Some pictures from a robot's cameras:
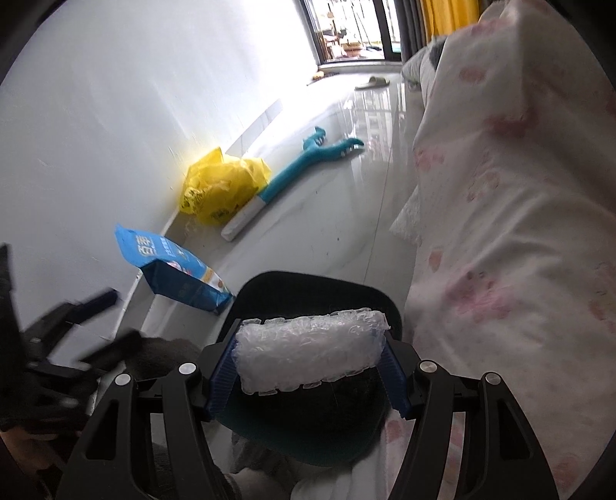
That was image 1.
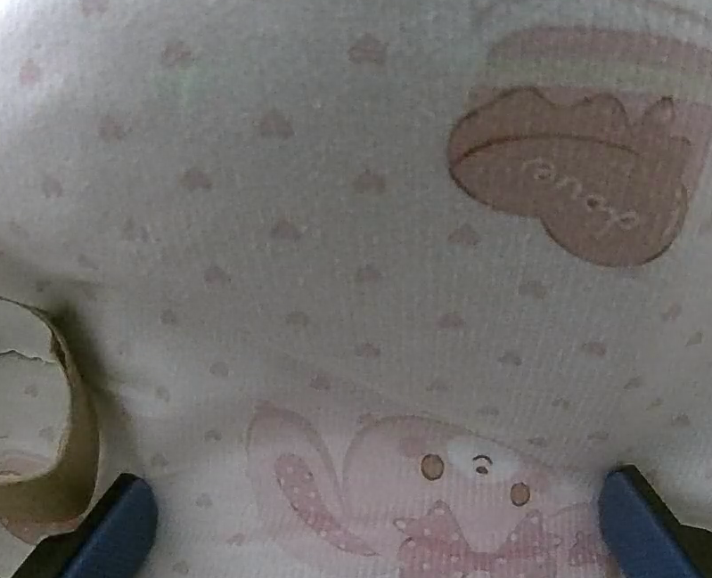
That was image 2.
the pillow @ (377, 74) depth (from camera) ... 63 mm.
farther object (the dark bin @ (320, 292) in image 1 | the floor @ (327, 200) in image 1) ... The floor.
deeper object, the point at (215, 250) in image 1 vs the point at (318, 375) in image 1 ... The point at (215, 250) in image 1.
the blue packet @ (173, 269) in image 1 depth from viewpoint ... 468 mm.
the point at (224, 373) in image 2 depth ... 98 mm.
